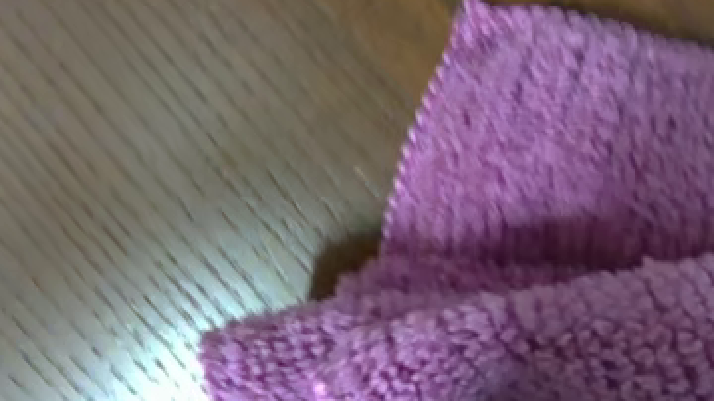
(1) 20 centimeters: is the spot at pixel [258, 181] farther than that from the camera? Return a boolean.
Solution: false
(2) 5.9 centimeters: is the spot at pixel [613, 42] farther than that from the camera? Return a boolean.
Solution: true
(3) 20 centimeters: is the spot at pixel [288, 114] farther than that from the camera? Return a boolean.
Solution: false
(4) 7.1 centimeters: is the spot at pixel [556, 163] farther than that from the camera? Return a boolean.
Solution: true
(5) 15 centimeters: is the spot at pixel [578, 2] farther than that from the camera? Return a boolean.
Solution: false
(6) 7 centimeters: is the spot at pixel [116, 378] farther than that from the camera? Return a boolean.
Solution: true
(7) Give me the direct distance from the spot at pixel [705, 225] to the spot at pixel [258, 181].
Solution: approx. 7.6 centimeters
